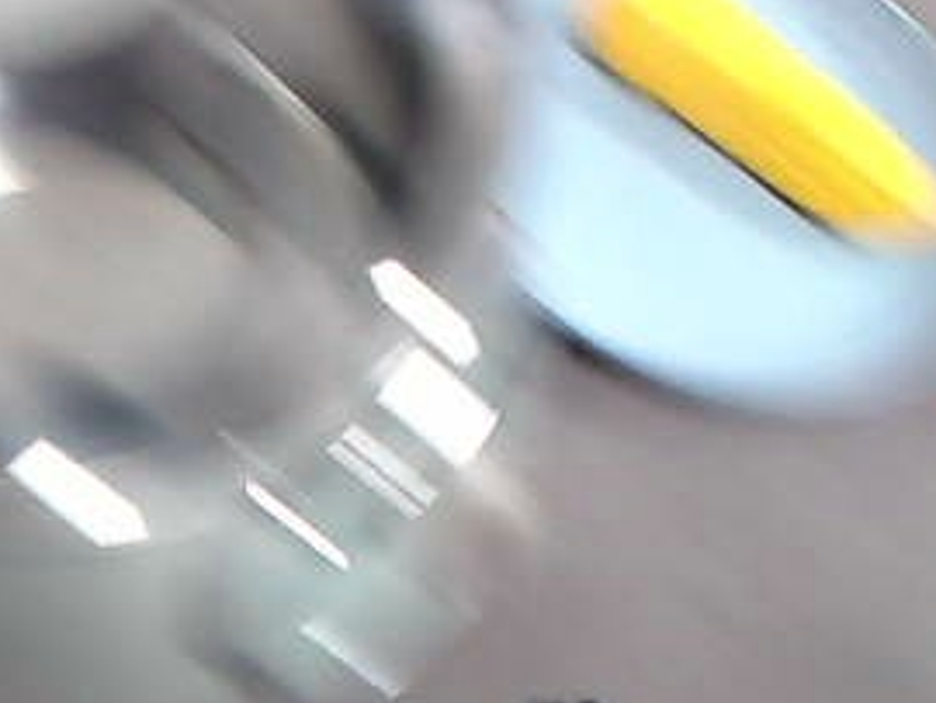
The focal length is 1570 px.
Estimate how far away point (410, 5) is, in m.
0.386
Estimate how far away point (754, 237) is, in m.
0.522
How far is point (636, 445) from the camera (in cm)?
47.8
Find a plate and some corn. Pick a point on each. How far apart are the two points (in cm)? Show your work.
Plate: pixel (643, 268), depth ≈ 50.6 cm
Corn: pixel (764, 91), depth ≈ 51.2 cm
Offset in the image plane ≈ 7.0 cm
Depth offset = 51.2 - 50.6 = 0.6 cm
Distance = √(offset in the image plane² + depth offset²) = √(7.0² + 0.6²) = 7.0 cm
